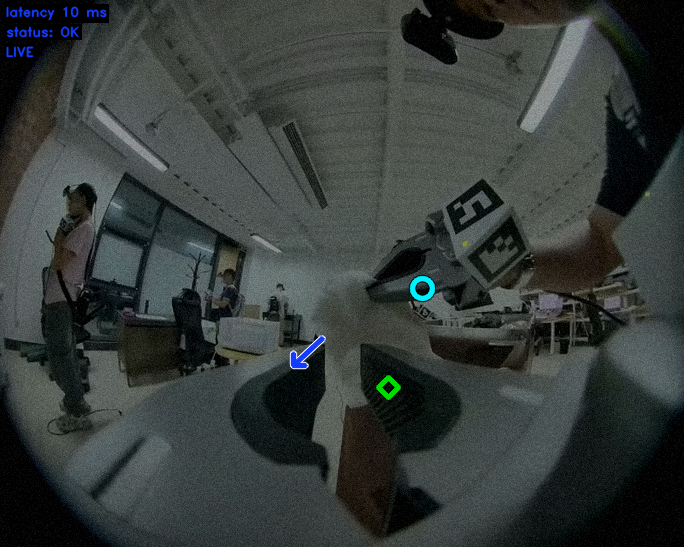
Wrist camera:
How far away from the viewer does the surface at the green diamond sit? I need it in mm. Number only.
80

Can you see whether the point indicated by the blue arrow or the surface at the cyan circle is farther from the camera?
surface at the cyan circle

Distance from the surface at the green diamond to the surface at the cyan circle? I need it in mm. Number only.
108

